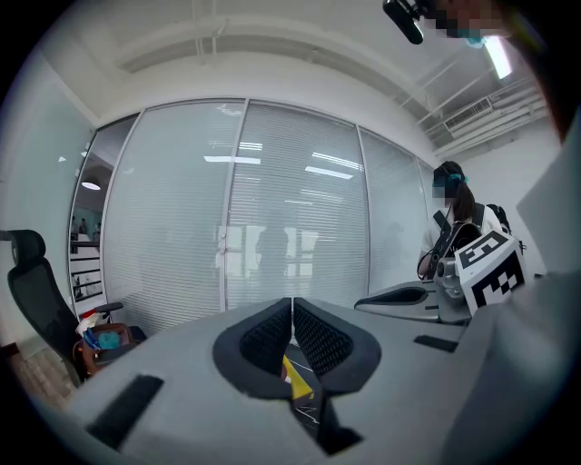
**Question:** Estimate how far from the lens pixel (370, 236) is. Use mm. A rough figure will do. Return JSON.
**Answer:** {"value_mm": 1032}

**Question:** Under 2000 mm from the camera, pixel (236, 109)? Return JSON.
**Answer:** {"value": true}

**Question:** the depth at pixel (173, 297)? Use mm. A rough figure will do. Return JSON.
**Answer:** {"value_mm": 671}

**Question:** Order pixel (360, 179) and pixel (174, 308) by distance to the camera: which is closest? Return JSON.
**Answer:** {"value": "pixel (174, 308)"}

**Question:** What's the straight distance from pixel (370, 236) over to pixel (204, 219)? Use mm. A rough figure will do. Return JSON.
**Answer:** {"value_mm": 1231}

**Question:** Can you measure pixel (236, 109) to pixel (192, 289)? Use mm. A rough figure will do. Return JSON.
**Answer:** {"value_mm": 1413}

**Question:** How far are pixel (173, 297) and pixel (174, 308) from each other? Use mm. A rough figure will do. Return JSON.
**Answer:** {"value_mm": 78}

